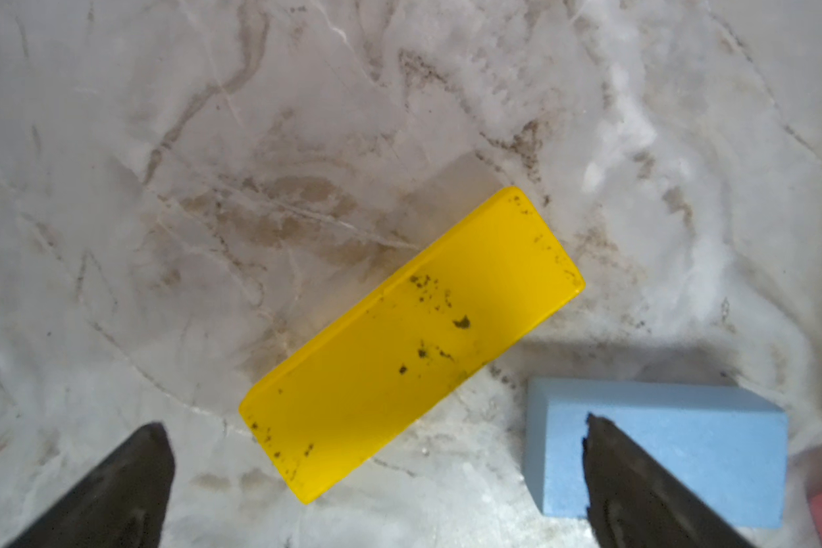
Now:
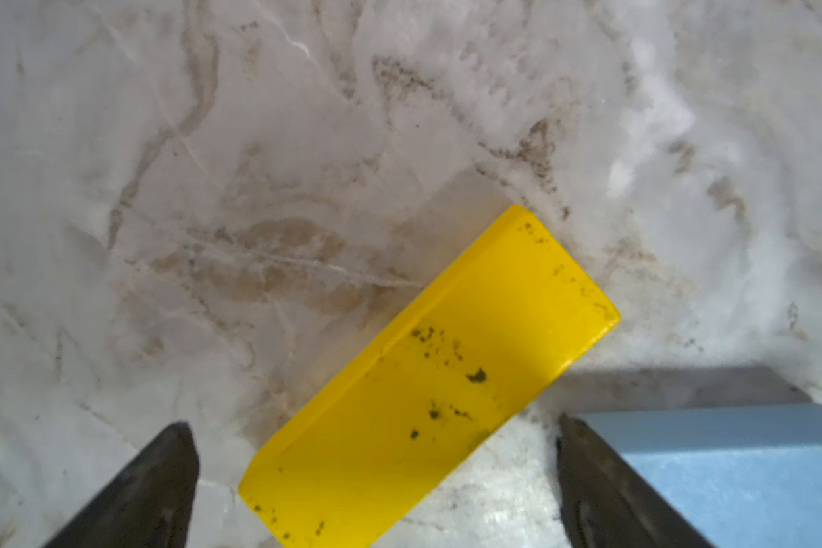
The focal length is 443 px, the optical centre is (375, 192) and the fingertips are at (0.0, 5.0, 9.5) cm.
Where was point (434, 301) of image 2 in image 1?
[432, 254]
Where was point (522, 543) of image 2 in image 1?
[483, 494]
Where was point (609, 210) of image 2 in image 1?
[582, 202]
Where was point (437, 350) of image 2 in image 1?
[430, 296]
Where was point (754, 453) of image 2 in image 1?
[688, 415]
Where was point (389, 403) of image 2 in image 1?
[384, 339]
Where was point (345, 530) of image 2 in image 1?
[331, 455]
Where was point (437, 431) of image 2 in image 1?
[422, 368]
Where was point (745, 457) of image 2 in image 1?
[680, 418]
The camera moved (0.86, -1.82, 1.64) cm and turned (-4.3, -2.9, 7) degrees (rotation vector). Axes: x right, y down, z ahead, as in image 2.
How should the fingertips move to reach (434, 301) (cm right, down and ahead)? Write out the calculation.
Same point in image 1: (432, 254)
Lens distortion: small
Corrected for the turn = (432, 254) rotated by (4.3, 2.9, -7) degrees = (460, 212)
Shift in y = 212 - 301 = -89 px
Pixels from centre = 212 - 192 = 20 px
Depth = (focal length * move down - pixels from centre * move ahead) / shift = (443 * (-1.82) - 20 * 1.64) / (-89) = (-806.26 - 32.8) / (-89) = -839.06 / (-89) = 9.4 cm
Right of the camera = (x - centre x) * depth / focal length = (434 - 375) * 9.4 / 443 = 1.3 cm
Down from the camera = (y - centre y) * depth / focal length = (301 - 192) * 9.4 / 443 = 2.3 cm
From the fingertips = (right, down, depth) - fingertips = (1.3, 2.3, 9.4) - (0.0, 5.0, 9.5) = (1.3, -2.7, -0.1) cm
Between the fingers? no
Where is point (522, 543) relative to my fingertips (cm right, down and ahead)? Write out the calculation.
Same point in image 1: (483, 494)
Lens distortion: small
Corrected for the turn = (483, 494) rotated by (4.3, 2.9, -7) degrees = (535, 436)
Shift in y = 436 - 543 = -107 px
Pixels from centre = 436 - 192 = 244 px
Depth = (focal length * move down - pixels from centre * move ahead) / shift = (443 * (-1.82) - 244 * 1.64) / (-107) = (-806.26 - 400.16) / (-107) = -1206.42 / (-107) = 11.3 cm
Right of the camera ~ 3.8 cm
Down from the camera ~ 8.4 cm
From the fingertips = (right, down, depth) - fingertips = (3.8, 8.4, 11.3) - (0.0, 5.0, 9.5) = (3.8, 3.4, 1.8) cm
Between the fingers? no
